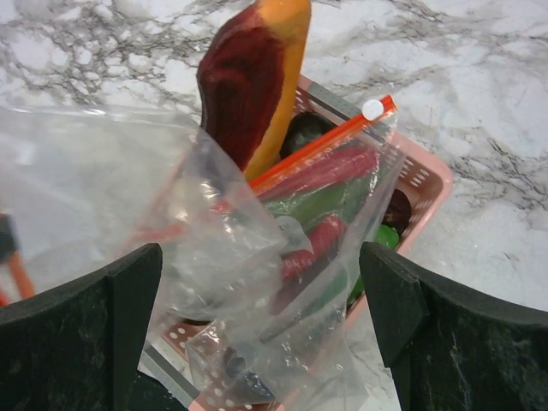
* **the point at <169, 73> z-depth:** 42 centimetres
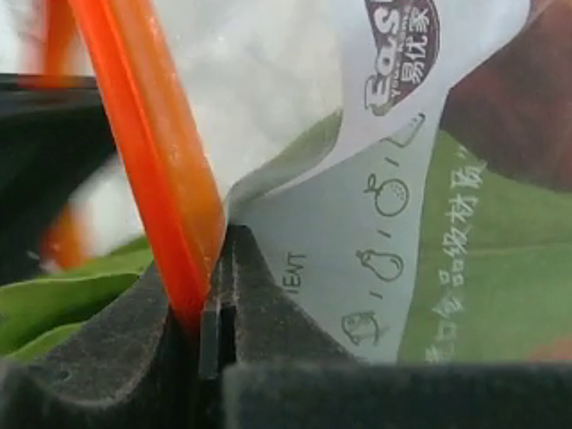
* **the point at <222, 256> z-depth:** 12 centimetres
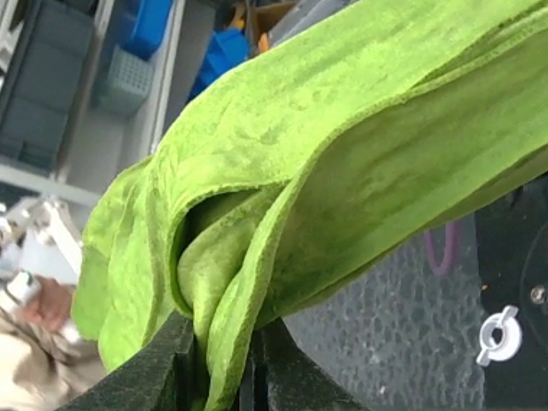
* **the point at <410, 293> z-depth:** 48 centimetres
